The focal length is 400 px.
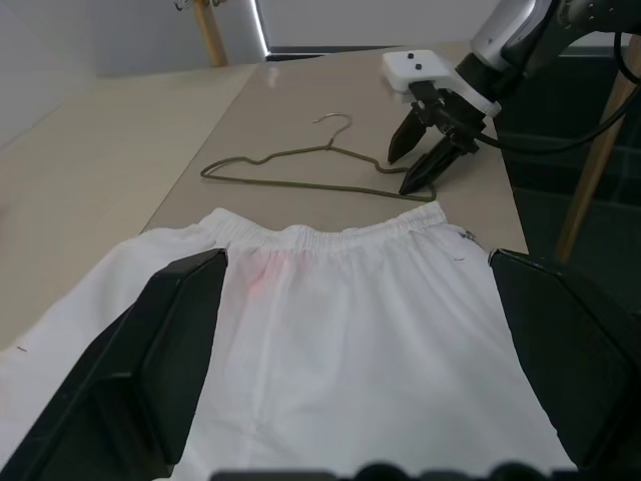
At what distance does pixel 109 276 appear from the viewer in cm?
33.4

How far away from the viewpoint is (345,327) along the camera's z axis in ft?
0.922

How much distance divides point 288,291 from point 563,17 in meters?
0.300

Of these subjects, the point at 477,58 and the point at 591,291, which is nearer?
the point at 591,291

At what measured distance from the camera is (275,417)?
242 millimetres

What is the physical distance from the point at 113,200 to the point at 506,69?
1.460 ft

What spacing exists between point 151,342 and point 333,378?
20.9cm

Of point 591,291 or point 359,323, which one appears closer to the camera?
point 591,291

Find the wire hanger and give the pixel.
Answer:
[301, 169]

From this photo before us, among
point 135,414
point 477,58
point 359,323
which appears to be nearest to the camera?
point 135,414

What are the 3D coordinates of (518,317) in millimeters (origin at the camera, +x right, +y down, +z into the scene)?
(47, 18, 91)

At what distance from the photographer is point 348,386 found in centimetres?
25.0

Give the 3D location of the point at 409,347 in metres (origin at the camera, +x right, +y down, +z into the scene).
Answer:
(0.062, 0.071, 0.263)

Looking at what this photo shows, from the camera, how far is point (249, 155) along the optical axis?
501 mm

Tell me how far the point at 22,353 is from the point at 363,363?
0.904 ft

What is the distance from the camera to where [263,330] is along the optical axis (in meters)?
0.287

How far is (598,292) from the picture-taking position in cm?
7.1

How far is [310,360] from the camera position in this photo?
266 mm
